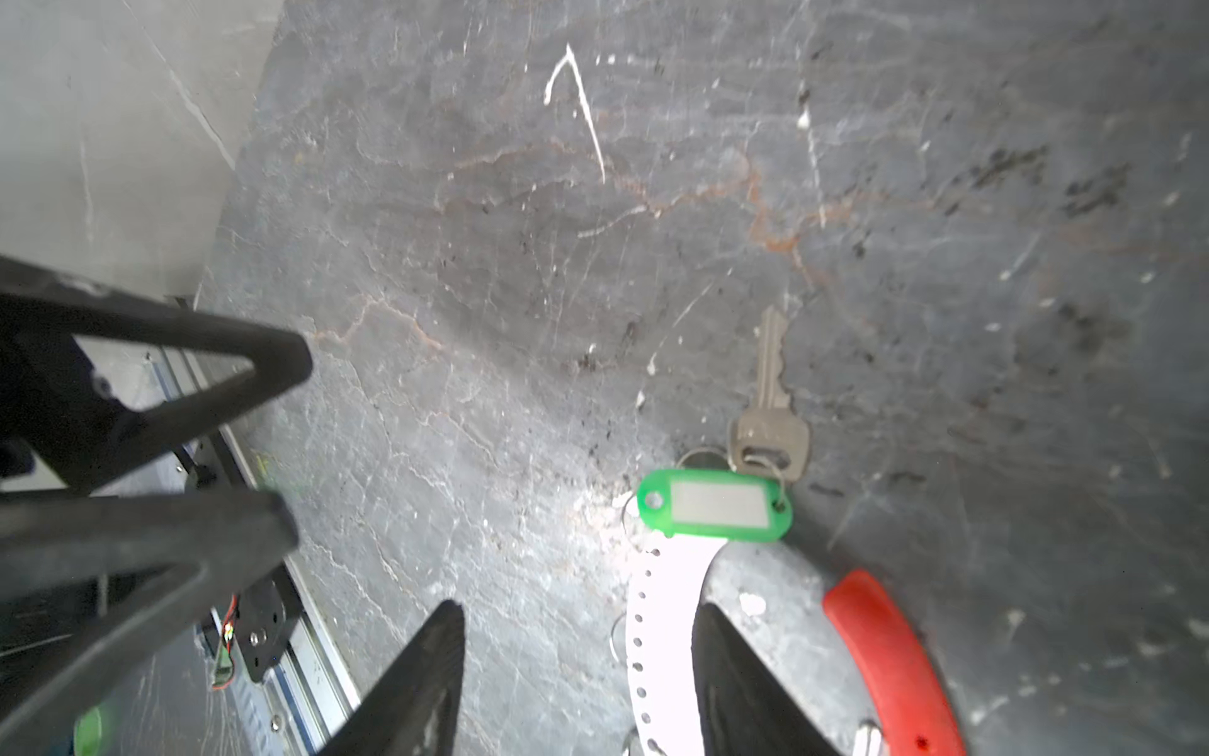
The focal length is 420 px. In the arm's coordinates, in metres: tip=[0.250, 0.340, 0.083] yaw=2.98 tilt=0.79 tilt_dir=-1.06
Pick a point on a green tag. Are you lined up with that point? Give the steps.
Green tag: pixel (699, 502)
Where the gripper would land if it went straight down: (673, 548)
Gap right in the image ≈ 0.012 m
Gap up in the image ≈ 0.017 m
Image right, in the arm's axes = (cos(yaw), sin(yaw)) = (cos(2.98), sin(2.98)) = (-0.987, 0.161)
Image up, in the arm's axes = (-sin(yaw), cos(yaw)) = (-0.161, -0.987)
Move = gap right × image right + gap up × image up = 0.012 × (-0.987, 0.161) + 0.017 × (-0.161, -0.987) = (-0.015, -0.015) m
Target = tip + move = (0.250, 0.340) + (-0.015, -0.015) = (0.235, 0.325) m
Distance to move = √((-0.015)² + (-0.015)²) = 0.021 m
Lined up (within 0.02 m)? 0.021 ≥ 0.02, so no
